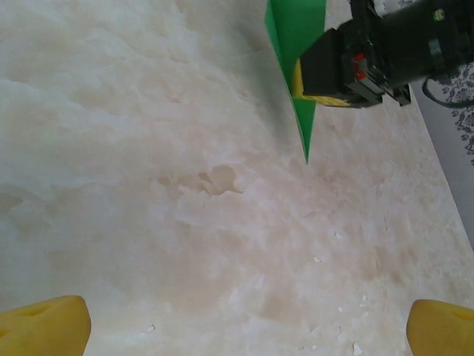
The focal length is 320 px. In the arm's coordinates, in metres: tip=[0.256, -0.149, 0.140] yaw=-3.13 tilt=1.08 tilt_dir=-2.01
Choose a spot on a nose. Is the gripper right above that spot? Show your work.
Nose: at (305, 154)
Where the gripper would land: (105, 333)
Error right in the picture: about 0.160 m
Error up in the picture: about 0.180 m
Picture right, in the arm's axes = (cos(yaw), sin(yaw)) = (cos(-3.13), sin(-3.13)) = (-1.000, -0.012)
Picture up, in the arm's axes = (-sin(yaw), cos(yaw)) = (0.012, -1.000)
Move = error right * picture right + error up * picture up = 0.160 * (-1.000, -0.012) + 0.180 * (0.012, -1.000) = (-0.158, -0.182) m
Target = tip + move = (0.256, -0.149) + (-0.158, -0.182) = (0.098, -0.331) m
Distance to move = sqrt((-0.158)^2 + (-0.182)^2) = 0.241 m
Lined up (within 0.02 m)? 0.241 >= 0.02, so no
